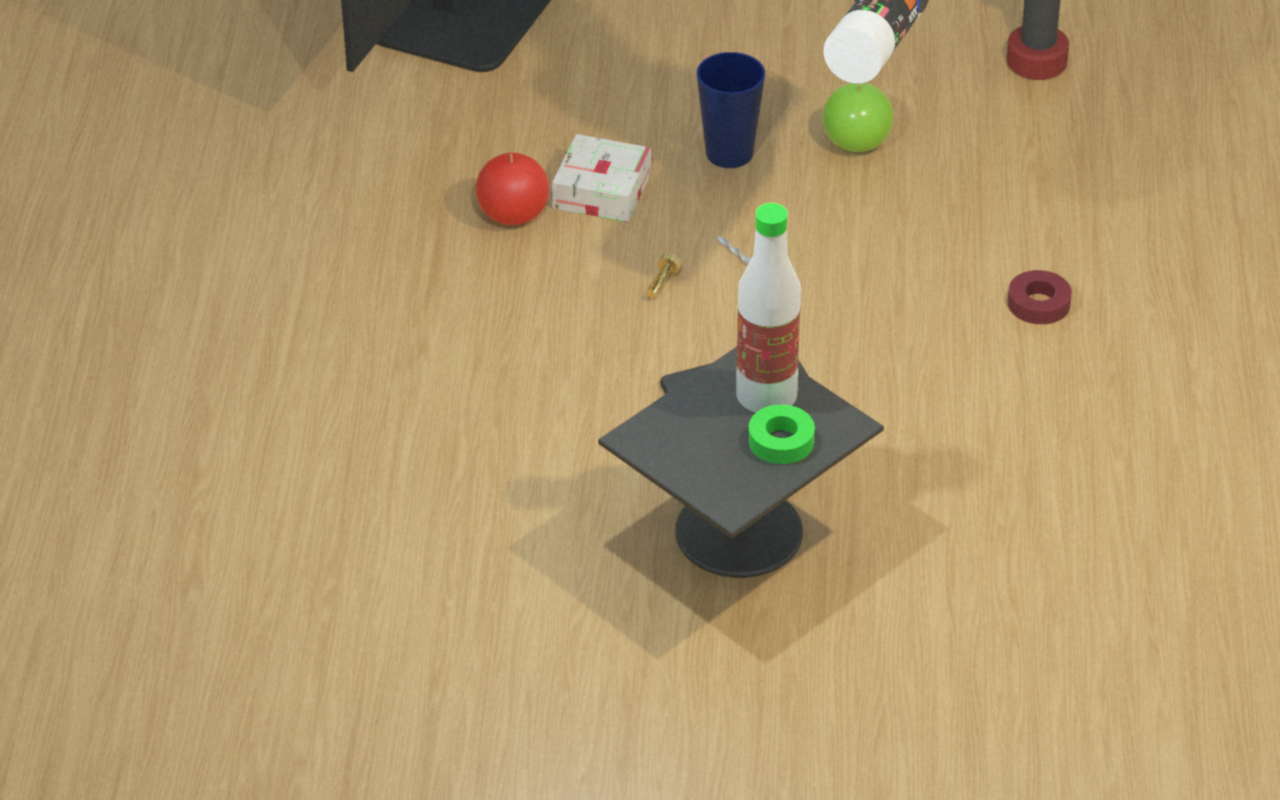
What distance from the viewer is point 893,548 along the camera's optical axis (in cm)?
348.4

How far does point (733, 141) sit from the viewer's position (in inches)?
153.25

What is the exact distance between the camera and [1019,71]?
403.7 centimetres

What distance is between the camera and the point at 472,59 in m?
4.06

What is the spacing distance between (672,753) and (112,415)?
29.32 inches

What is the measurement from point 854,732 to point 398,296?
2.563 ft

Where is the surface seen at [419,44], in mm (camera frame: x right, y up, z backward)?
(-258, 415, -4079)

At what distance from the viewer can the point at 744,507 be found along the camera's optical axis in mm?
3328

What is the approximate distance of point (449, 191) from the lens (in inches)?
153.42

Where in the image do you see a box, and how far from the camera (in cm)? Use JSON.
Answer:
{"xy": [601, 178], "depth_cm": 385.2}

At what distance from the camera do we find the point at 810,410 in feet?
11.24

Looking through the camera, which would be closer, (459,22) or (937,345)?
(937,345)

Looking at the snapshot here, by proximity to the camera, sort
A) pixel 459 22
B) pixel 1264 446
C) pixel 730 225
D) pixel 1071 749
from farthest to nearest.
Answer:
pixel 459 22, pixel 730 225, pixel 1264 446, pixel 1071 749

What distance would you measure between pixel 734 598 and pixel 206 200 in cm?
84.3

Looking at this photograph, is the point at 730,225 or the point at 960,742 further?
the point at 730,225

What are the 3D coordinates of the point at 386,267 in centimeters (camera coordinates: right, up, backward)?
(-27.6, 14.4, -380.2)

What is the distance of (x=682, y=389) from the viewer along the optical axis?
11.318 ft

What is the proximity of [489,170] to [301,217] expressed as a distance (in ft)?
0.73
